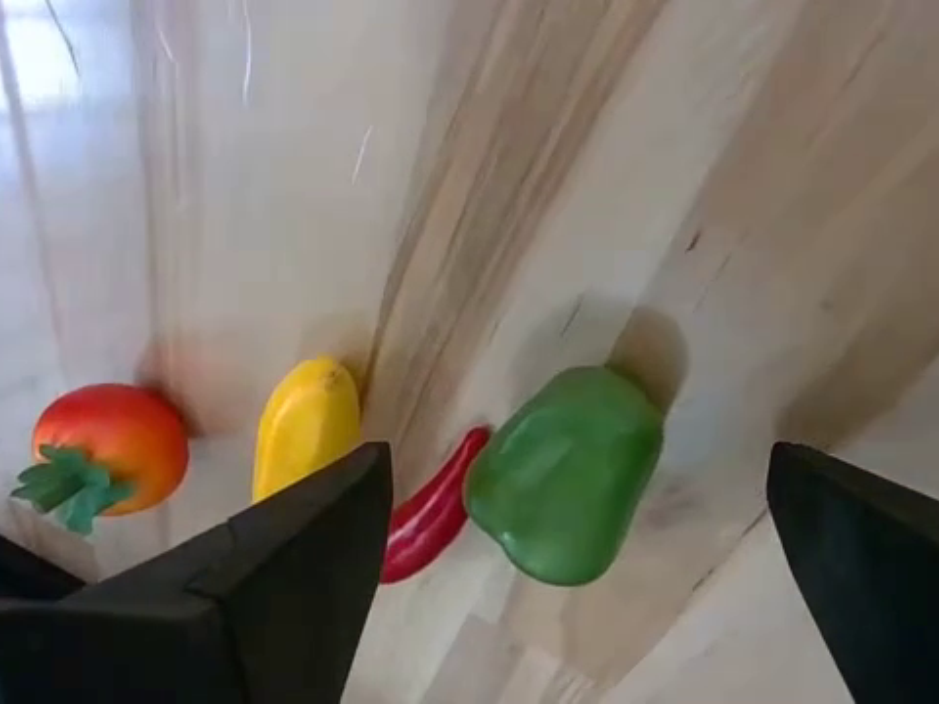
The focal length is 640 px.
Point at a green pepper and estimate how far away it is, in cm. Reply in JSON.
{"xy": [562, 470], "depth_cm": 10.3}
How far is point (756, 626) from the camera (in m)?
0.139
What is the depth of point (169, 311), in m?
0.146
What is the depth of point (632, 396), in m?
0.104
